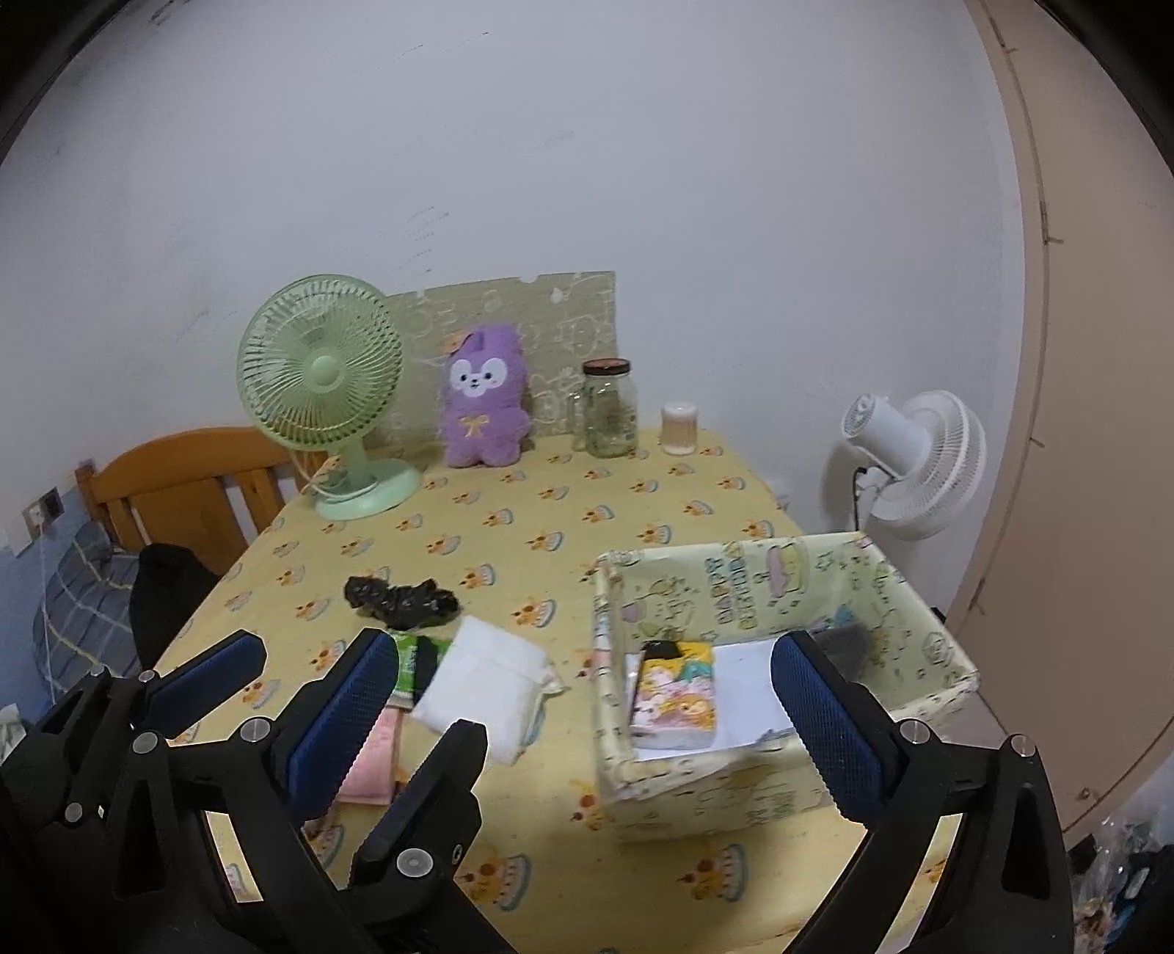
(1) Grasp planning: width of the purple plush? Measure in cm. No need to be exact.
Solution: 12
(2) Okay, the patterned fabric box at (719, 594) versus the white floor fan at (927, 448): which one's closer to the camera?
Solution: patterned fabric box
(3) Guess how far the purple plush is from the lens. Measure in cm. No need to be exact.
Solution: 66
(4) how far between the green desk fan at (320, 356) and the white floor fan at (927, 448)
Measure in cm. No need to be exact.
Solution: 92
